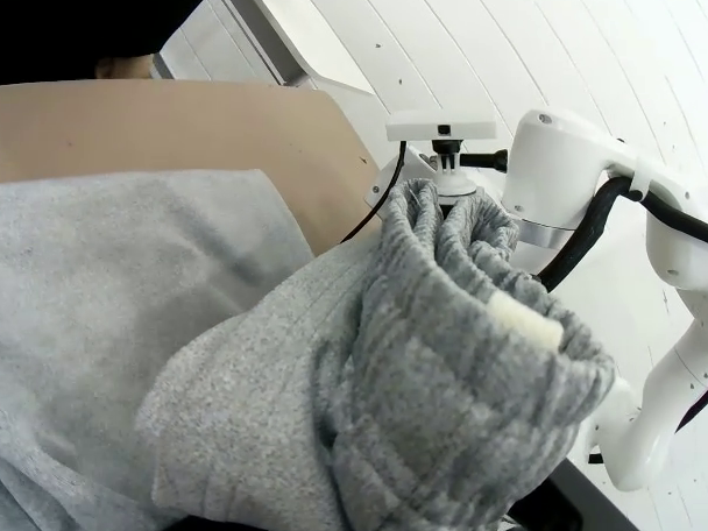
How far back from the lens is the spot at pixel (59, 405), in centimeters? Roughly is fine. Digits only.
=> 12
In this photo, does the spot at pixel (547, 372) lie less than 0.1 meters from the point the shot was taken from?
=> yes
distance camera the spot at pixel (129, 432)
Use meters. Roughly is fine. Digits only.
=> 0.14
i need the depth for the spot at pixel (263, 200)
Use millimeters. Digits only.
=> 315
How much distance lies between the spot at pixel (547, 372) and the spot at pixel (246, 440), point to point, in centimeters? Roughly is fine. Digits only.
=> 7
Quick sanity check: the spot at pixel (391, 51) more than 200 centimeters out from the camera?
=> no
